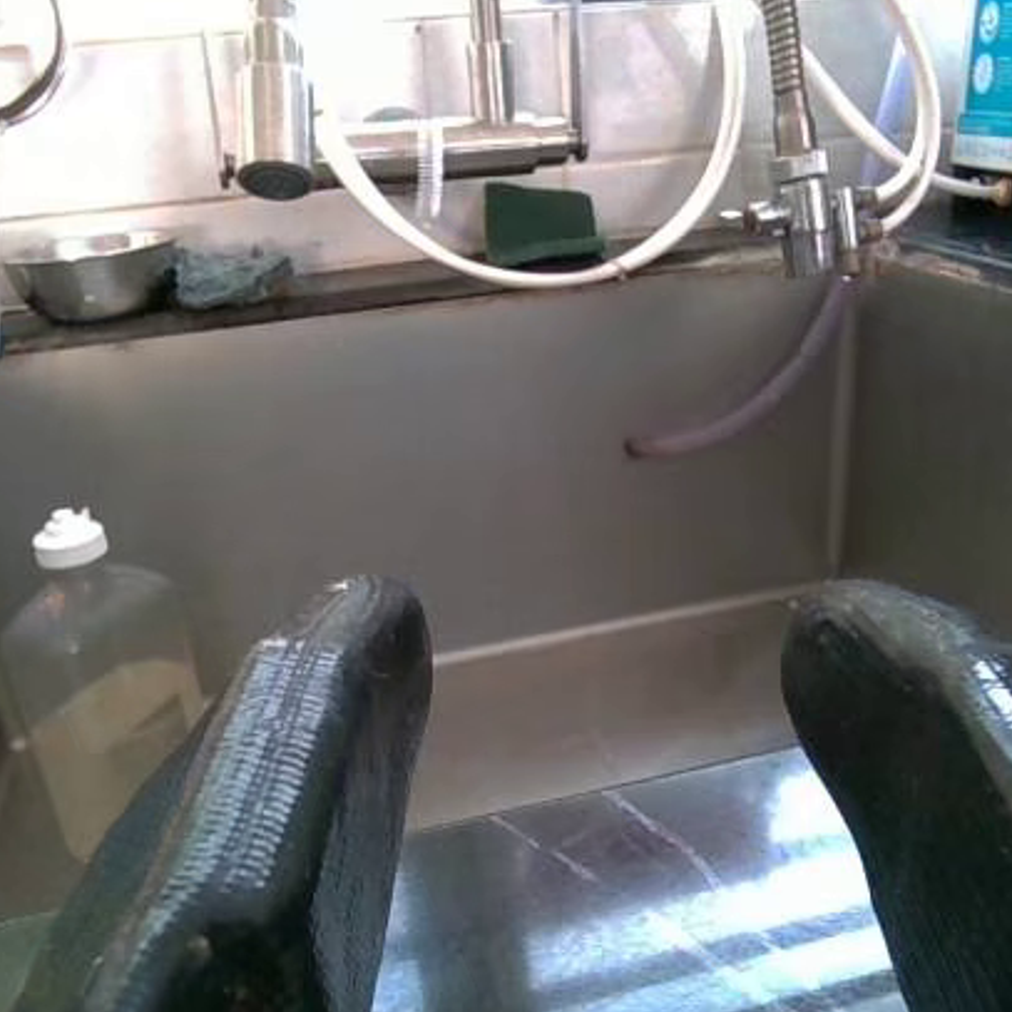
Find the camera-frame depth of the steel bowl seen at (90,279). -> Around 47.5 cm.
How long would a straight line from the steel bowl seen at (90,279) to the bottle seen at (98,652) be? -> Just about 17.7 cm.
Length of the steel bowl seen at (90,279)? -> It measures roughly 7.3 cm.
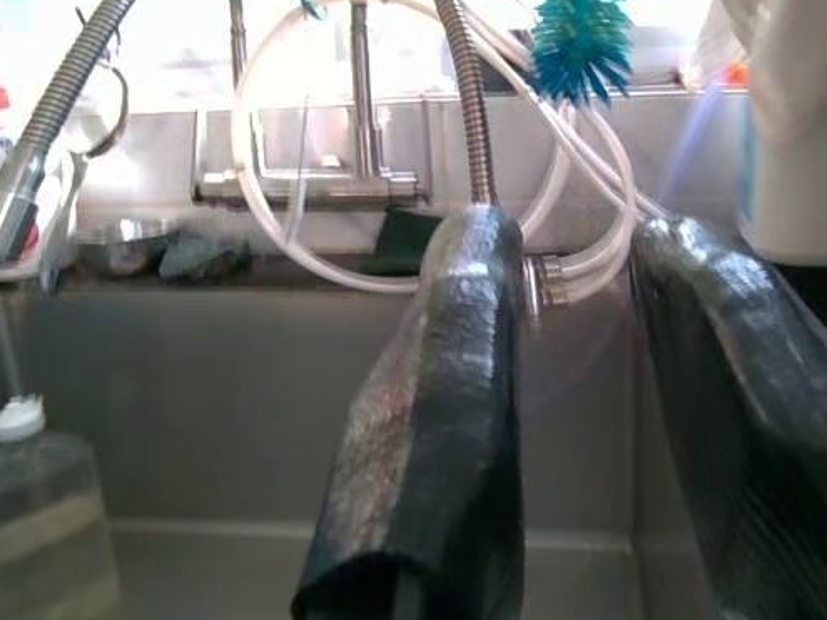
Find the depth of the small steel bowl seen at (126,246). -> Around 53.0 cm.
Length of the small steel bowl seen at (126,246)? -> It measures roughly 7.4 cm.
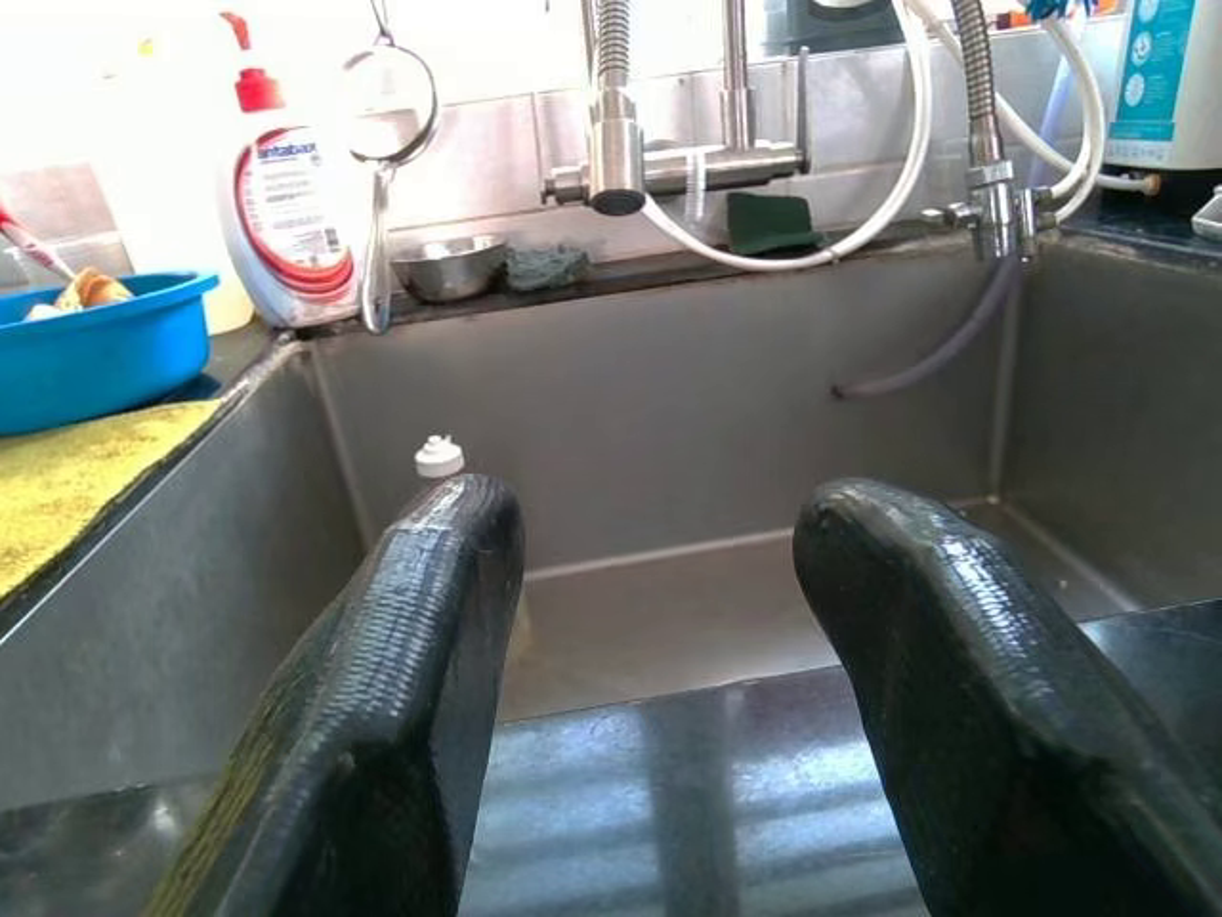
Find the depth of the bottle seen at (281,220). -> Around 48.7 cm.
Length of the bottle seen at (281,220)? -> It measures roughly 15.5 cm.
